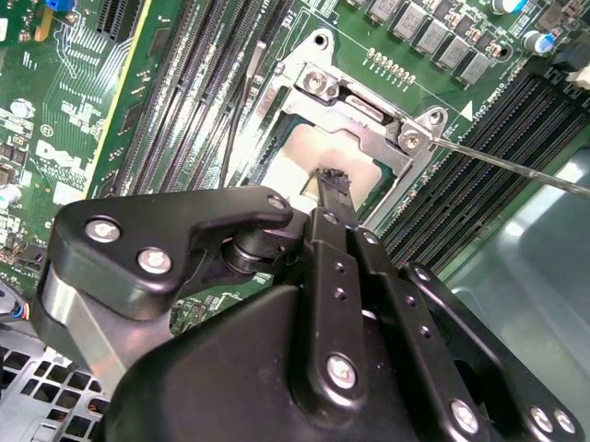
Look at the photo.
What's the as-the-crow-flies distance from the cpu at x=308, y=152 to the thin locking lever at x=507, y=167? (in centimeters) They're about 7.2 centimeters apart.
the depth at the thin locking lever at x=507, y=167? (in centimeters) 11.0 centimeters or so.
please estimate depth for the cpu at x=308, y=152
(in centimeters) About 14.9 centimeters.
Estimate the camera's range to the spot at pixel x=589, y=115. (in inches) Its depth is about 5.5 inches.
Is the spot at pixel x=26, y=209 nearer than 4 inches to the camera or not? Nope.
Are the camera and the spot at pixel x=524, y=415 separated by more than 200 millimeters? Nope.
